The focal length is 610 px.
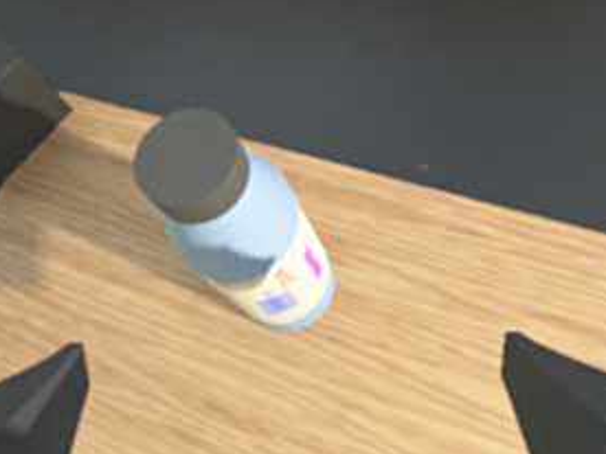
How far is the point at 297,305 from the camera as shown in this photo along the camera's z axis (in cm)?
23.9

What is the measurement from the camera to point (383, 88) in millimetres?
304

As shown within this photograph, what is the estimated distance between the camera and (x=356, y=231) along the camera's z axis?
27.7 centimetres

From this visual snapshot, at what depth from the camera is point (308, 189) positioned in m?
0.289

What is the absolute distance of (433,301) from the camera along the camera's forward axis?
259mm

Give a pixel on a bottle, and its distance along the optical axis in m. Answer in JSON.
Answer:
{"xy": [233, 218], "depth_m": 0.173}

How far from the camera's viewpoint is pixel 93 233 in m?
0.304

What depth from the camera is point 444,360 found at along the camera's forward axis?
0.821ft
